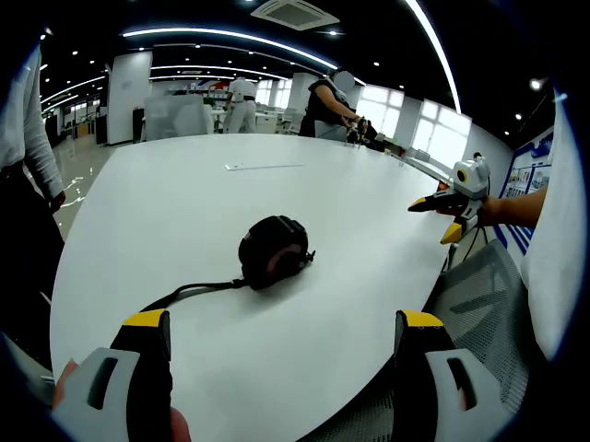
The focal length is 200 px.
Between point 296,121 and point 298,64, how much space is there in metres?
2.319

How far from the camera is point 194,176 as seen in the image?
0.479 meters

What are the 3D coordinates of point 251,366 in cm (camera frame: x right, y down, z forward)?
(-4.0, 14.3, 15.5)

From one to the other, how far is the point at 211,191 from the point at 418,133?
19.941 ft

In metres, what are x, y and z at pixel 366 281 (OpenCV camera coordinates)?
(0.119, 0.091, 0.284)

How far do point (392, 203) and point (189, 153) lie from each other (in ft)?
2.504

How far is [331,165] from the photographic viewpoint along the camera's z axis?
32.39 inches

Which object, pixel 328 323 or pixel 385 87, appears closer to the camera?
pixel 328 323

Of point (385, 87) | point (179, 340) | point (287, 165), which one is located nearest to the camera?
point (179, 340)

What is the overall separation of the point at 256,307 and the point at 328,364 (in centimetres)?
10.8

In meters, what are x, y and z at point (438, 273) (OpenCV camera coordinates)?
(0.323, 0.108, 0.329)

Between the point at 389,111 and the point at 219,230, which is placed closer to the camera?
the point at 219,230

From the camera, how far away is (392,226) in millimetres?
462

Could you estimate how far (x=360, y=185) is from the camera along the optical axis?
67.5cm

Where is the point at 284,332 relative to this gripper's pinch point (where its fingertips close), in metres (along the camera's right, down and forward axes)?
(-0.011, 0.064, 0.080)

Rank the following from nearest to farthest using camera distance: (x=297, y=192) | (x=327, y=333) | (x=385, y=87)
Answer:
1. (x=327, y=333)
2. (x=297, y=192)
3. (x=385, y=87)

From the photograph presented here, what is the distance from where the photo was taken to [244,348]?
170 millimetres

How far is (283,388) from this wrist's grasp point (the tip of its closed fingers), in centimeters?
10.5

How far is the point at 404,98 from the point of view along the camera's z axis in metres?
4.191

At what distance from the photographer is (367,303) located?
0.811ft

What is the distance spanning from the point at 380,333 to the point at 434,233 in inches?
17.67

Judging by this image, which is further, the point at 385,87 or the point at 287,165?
the point at 385,87

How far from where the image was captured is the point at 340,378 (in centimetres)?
15.4

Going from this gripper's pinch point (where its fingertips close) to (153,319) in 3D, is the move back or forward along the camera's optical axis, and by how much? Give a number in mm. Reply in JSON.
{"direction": "back", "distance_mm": 39}

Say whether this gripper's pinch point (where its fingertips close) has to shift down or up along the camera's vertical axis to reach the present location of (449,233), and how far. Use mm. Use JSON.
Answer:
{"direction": "up", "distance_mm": 43}

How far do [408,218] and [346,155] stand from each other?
728 mm

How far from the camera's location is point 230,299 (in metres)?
0.216
